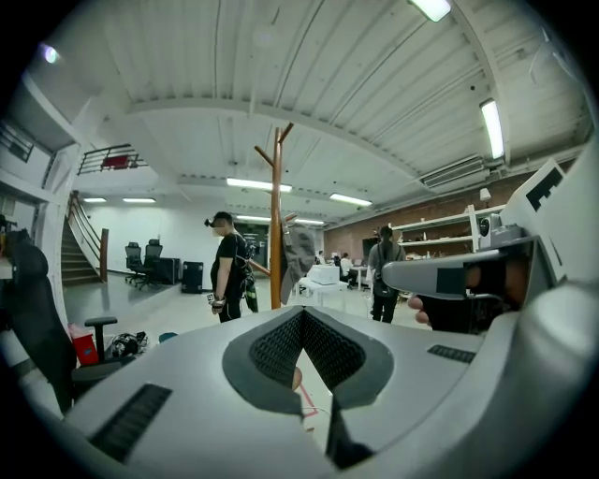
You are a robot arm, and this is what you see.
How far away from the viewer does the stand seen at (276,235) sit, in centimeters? 43.3 cm
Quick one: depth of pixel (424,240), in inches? 95.8 in
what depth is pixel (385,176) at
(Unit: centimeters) 260.2 cm
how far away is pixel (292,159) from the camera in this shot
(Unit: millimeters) 2313 mm
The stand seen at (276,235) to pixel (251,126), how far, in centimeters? 193.3 cm
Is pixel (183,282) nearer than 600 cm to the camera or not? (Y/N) Y
